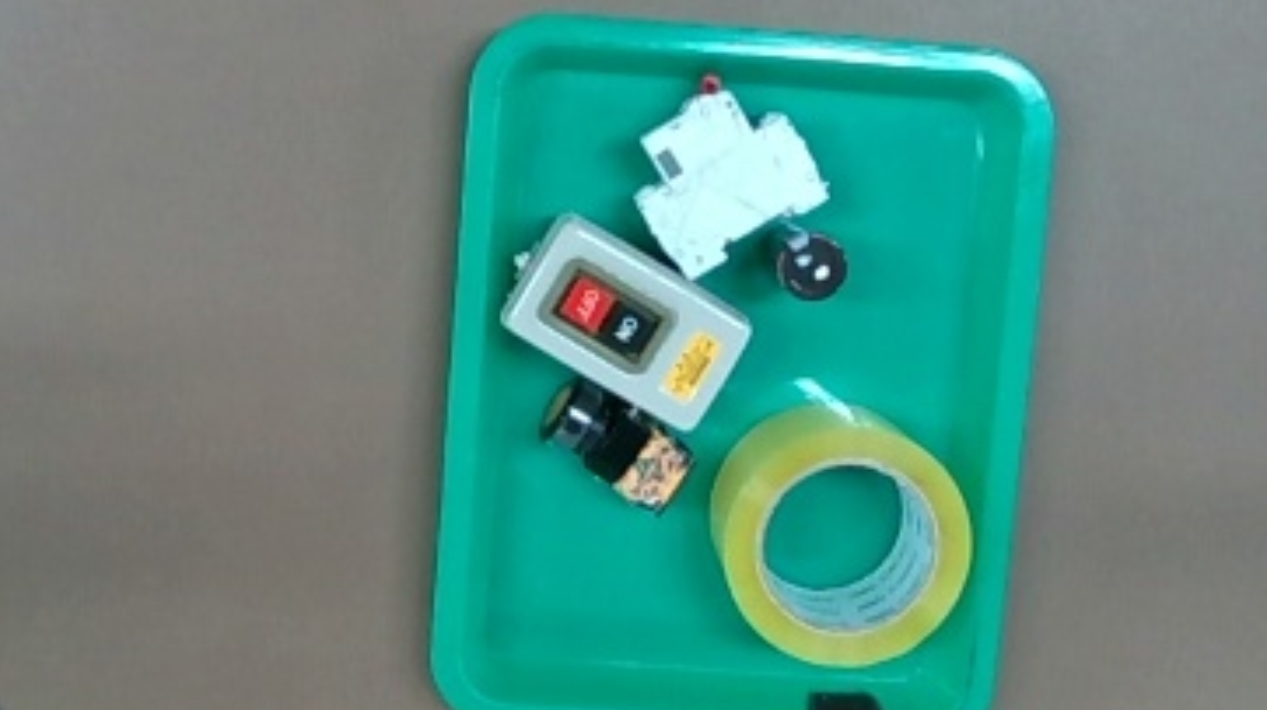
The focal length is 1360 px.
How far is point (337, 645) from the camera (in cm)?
65.5
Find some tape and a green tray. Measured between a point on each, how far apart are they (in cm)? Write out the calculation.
Tape: at (855, 624), depth ≈ 62.0 cm
Green tray: at (582, 613), depth ≈ 65.3 cm
Offset in the image plane ≈ 12.3 cm
Depth offset = 65.3 − 62.0 = 3.3 cm
Straight-line distance = √(offset in the image plane² + depth offset²) = √(12.3² + 3.3²) = 12.7 cm
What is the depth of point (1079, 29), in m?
0.626
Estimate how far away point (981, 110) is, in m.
0.622
